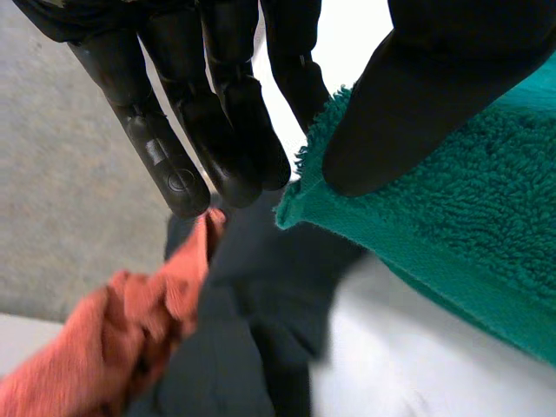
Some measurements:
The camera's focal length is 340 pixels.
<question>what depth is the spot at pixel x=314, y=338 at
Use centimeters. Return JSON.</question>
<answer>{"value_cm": 24.1}</answer>
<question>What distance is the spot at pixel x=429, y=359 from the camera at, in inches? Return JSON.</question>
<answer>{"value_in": 7.4}</answer>
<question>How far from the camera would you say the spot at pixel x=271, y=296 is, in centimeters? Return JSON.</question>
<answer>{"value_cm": 24.4}</answer>
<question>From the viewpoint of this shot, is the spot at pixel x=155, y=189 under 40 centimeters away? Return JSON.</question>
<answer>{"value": false}</answer>
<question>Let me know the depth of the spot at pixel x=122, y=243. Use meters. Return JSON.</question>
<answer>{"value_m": 0.641}</answer>
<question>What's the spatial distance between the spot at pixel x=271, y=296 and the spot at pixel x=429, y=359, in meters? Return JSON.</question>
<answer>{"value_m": 0.107}</answer>
